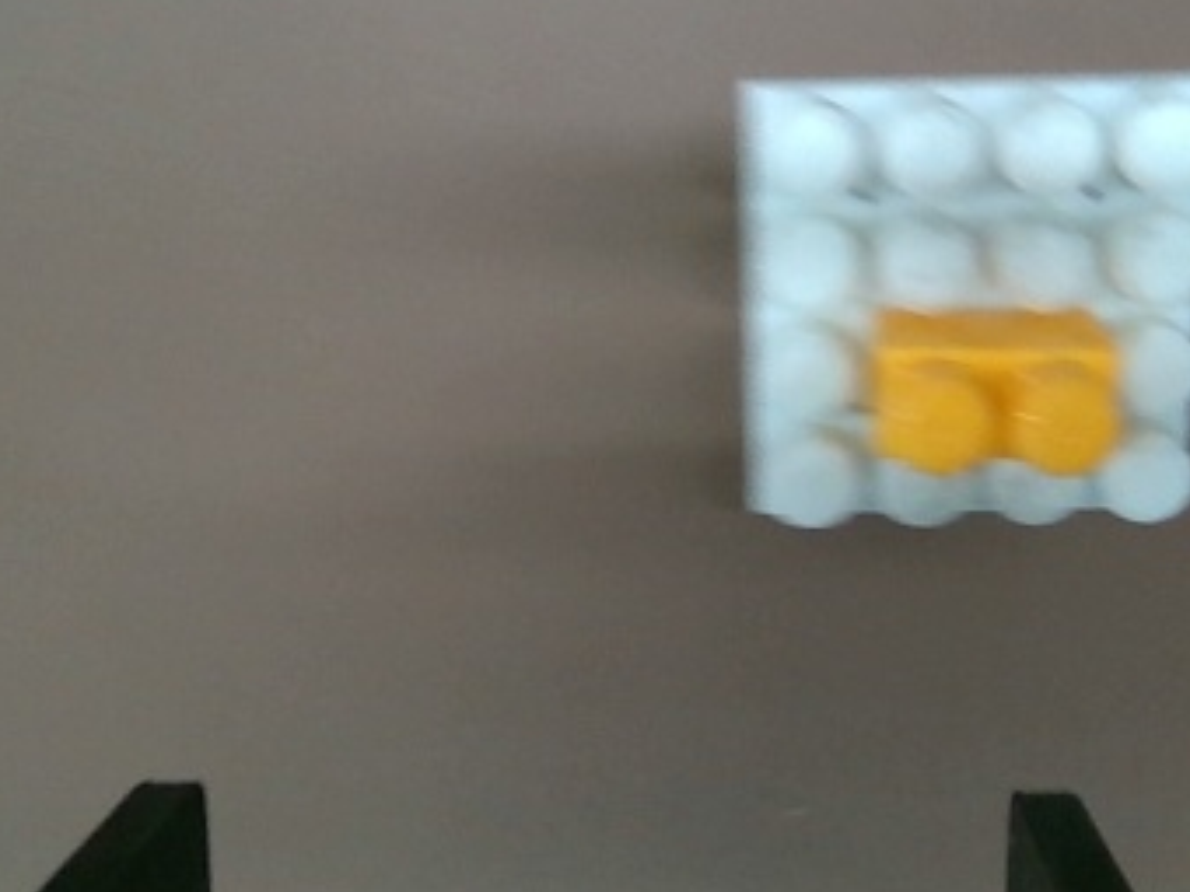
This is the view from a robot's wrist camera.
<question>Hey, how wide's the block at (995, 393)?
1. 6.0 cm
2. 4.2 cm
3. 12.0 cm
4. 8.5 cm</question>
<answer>2. 4.2 cm</answer>
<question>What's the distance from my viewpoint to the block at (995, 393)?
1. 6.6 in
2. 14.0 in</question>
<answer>2. 14.0 in</answer>
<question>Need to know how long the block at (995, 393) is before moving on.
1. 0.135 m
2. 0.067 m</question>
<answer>2. 0.067 m</answer>
